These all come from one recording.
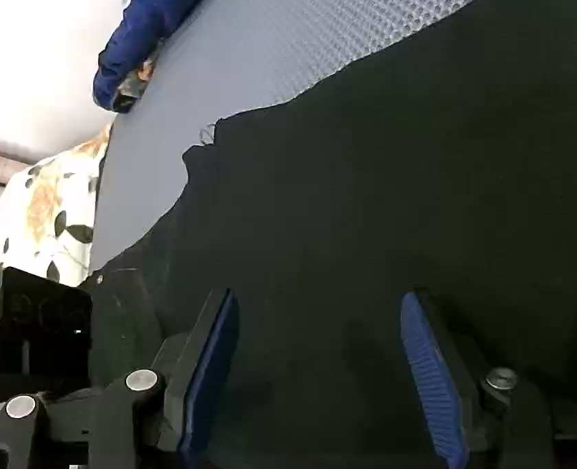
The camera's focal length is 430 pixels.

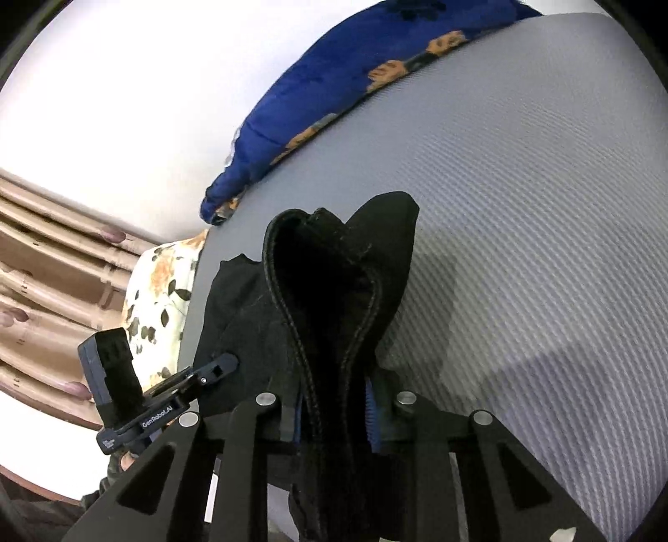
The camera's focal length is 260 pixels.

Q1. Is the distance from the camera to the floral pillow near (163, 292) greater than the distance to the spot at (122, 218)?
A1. No.

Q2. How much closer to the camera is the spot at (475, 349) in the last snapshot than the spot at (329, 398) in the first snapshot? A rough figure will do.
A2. 3 cm.

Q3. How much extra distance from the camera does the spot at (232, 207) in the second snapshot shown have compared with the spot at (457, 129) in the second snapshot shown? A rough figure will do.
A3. 41 cm.

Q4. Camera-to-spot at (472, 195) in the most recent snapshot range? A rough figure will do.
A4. 16 cm.

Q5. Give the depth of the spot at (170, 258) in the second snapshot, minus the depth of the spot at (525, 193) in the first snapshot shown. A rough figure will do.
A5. 60 cm.

